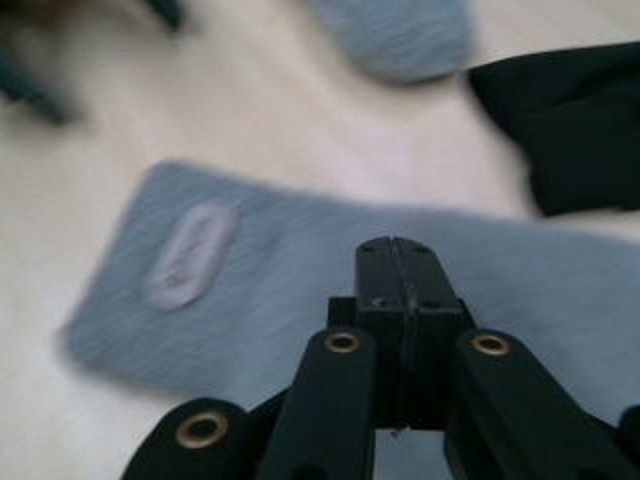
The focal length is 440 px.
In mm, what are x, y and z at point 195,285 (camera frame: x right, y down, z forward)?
(-49, 18, 176)

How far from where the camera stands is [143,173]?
0.205 m

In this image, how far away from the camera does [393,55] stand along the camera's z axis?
0.228 metres

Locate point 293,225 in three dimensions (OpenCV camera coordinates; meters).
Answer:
(-0.011, -0.006, 0.185)

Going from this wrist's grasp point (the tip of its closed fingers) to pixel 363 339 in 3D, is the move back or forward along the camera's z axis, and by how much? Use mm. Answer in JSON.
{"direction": "back", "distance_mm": 39}

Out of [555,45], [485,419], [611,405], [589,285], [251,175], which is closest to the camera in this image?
[485,419]

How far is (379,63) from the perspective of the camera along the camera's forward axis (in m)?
0.226

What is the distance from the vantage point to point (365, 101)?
0.705 ft

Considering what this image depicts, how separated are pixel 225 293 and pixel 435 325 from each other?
11.3cm

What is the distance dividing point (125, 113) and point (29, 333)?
0.113 m

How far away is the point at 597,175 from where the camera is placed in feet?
0.552

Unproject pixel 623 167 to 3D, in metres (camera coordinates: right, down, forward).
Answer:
(0.123, -0.030, 0.168)

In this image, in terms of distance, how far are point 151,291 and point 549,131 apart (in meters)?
0.178

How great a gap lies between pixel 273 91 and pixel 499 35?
0.127 meters

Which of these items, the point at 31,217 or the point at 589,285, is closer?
the point at 589,285

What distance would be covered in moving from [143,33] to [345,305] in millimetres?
236

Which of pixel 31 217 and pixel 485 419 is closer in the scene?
pixel 485 419

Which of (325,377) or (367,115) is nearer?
(325,377)

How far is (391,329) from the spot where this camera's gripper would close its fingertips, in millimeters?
36

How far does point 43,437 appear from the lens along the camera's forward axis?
154 millimetres

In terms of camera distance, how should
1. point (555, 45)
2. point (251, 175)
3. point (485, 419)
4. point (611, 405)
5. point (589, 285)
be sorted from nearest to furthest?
point (485, 419), point (611, 405), point (589, 285), point (251, 175), point (555, 45)

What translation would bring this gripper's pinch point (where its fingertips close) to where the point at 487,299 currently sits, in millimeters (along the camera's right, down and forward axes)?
(49, 16, 52)

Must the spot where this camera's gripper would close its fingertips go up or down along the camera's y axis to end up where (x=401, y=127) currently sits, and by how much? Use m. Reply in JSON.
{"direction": "up", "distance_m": 0.060}

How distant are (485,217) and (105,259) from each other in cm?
16.0

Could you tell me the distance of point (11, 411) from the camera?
0.159m

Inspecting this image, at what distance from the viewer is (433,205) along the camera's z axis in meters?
0.185

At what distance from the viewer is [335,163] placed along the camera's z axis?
0.651 ft
